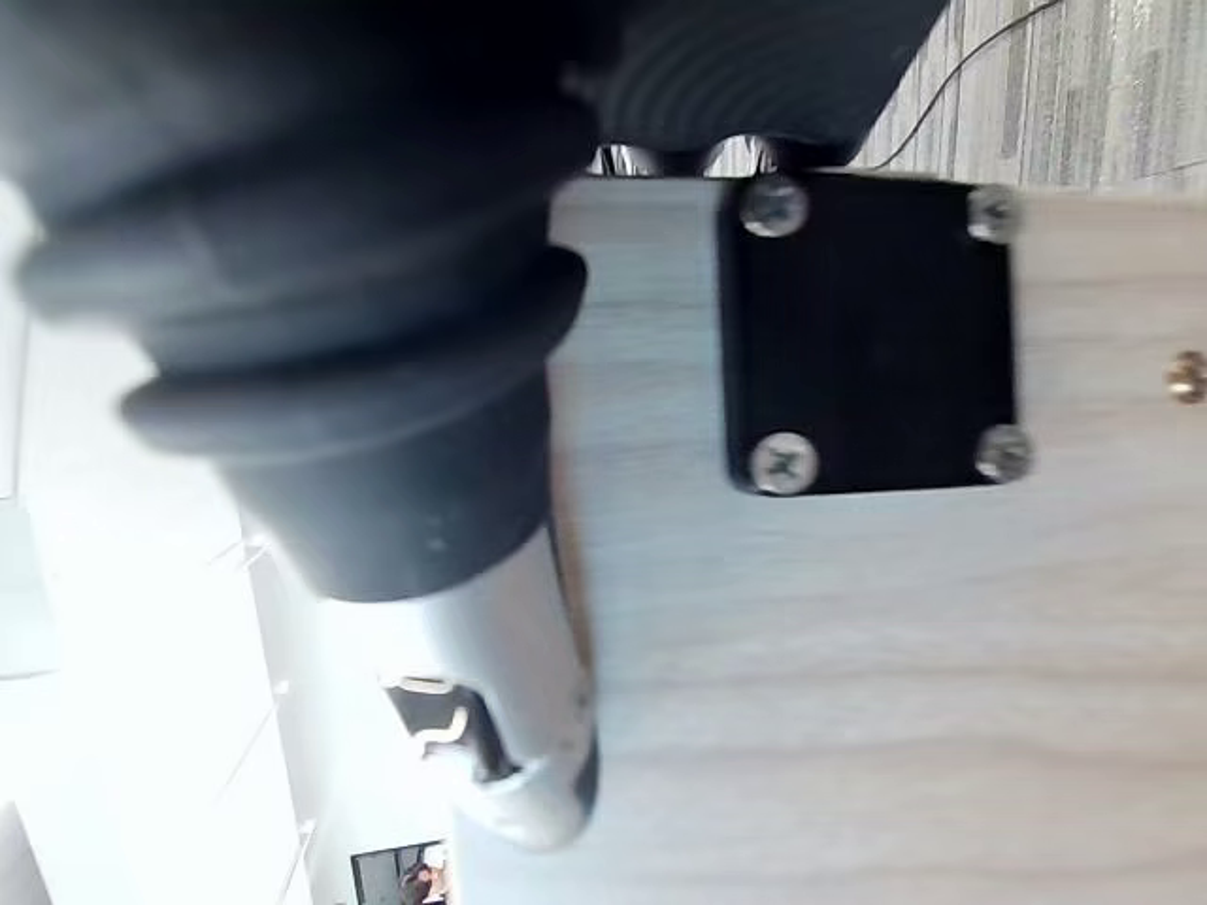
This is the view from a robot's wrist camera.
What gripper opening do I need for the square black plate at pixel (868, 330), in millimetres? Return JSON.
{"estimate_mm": 43}
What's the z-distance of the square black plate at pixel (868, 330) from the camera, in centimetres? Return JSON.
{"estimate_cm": 7.7}
